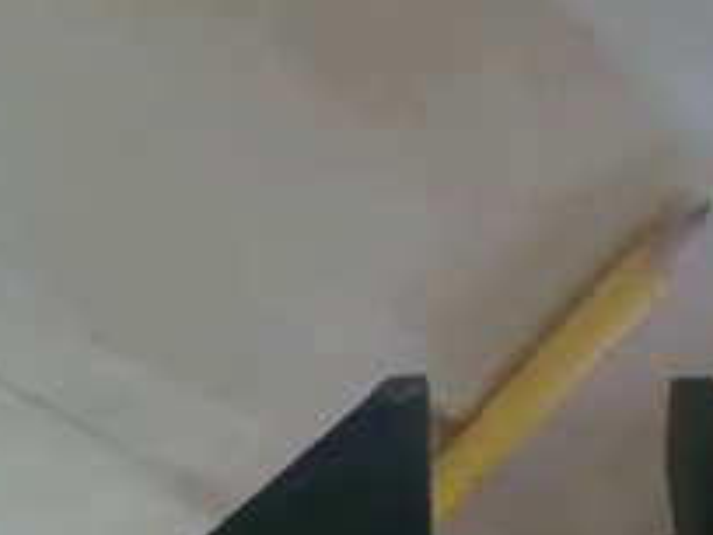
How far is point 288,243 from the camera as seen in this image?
6.13 inches

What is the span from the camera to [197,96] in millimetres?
145

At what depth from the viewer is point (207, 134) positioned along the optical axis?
0.148m

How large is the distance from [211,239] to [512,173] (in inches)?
1.63

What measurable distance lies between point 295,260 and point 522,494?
5.3 centimetres

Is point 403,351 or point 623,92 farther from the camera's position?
point 403,351

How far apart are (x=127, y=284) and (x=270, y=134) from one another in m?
0.031

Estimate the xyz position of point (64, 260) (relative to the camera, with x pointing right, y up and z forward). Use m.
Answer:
(-0.040, 0.001, 0.159)

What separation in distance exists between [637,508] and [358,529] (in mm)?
110

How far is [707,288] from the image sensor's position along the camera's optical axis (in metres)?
0.156

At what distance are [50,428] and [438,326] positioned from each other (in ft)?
0.198

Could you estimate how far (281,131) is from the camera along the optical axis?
14.7 centimetres

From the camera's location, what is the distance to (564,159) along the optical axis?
0.147 meters

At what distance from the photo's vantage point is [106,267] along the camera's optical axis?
159 millimetres

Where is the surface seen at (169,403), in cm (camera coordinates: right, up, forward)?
(-2.7, -2.0, 17.0)

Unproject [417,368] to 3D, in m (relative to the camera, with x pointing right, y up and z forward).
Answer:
(0.009, -0.015, 0.165)

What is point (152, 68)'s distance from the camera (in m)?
0.144

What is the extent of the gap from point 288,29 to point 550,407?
0.221 ft

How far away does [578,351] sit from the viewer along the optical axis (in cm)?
16.1
